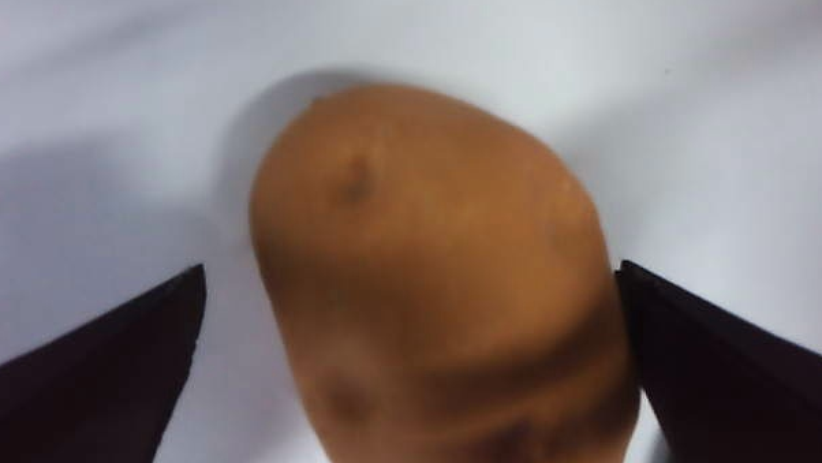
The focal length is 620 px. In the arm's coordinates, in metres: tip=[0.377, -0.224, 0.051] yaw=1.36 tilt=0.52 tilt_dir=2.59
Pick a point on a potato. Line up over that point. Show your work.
Potato: pixel (437, 288)
Spot straight below the gripper: (413, 284)
Offset right in the picture ≈ -0.002 m
Offset up in the picture ≈ 0.002 m
Picture right, in the arm's axes = (cos(yaw), sin(yaw)) = (cos(1.36), sin(1.36)) = (0.209, 0.978)
Picture up, in the arm's axes = (-sin(yaw), cos(yaw)) = (-0.978, 0.209)
Move = offset right * picture right + offset up * picture up = -0.002 * (0.209, 0.978) + 0.002 * (-0.978, 0.209) = (-0.002, -0.002) m
New position = tip + move = (0.377, -0.224) + (-0.002, -0.002) = (0.375, -0.226) m
Length of the move = sqrt((-0.002)^2 + (-0.002)^2) = 0.003 m
Already lined up (within 0.02 m)? 0.003 < 0.02, so yes
